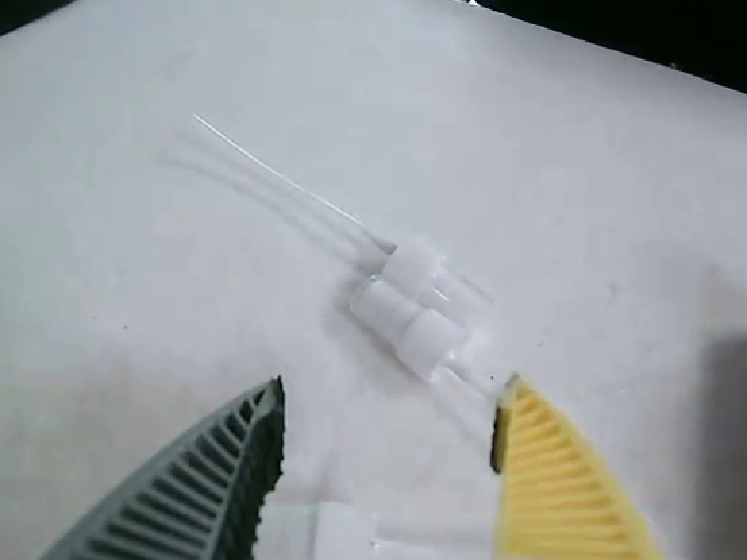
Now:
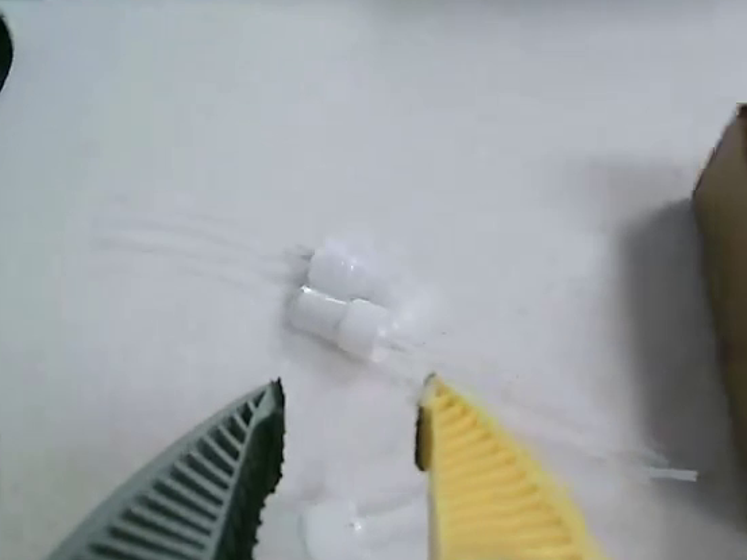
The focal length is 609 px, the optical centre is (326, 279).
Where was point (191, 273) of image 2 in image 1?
[259, 223]
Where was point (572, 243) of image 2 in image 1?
[660, 333]
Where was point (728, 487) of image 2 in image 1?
out of view
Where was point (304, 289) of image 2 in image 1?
[375, 280]
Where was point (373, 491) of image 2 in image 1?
[396, 518]
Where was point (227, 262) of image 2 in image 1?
[300, 226]
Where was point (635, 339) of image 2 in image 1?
[706, 452]
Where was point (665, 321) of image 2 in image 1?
[738, 444]
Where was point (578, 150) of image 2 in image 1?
[683, 245]
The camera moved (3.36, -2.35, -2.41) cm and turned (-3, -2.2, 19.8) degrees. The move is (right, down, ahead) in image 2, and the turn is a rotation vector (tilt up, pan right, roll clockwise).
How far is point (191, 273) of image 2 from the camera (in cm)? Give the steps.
Same point in image 1: (259, 223)
Lens distortion: small
Corrected for the turn = (259, 223) rotated by (3, 2.2, -19.8) degrees = (261, 214)
Parallax in x = 261 - 191 = 70 px
Pixels from centre = 261 - 326 = -65 px
Depth = (focal length · move right - pixels from centre · move ahead) / parallax = (609 · 3.36 - (-65) · (-2.41)) / 70 = (2046.24 - 156.65) / 70 = 1889.59 / 70 = 27.0 cm
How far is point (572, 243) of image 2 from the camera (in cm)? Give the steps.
Same point in image 1: (660, 333)
Lens distortion: small
Corrected for the turn = (660, 333) rotated by (3, 2.2, -19.8) degrees = (684, 179)
Parallax in x = 684 - 572 = 112 px
Pixels from centre = 684 - 326 = 358 px
Depth = (focal length · move right - pixels from centre · move ahead) / parallax = (609 · 3.36 - 358 · (-2.41)) / 112 = (2046.24 - (-862.78)) / 112 = 2909.02 / 112 = 26.0 cm
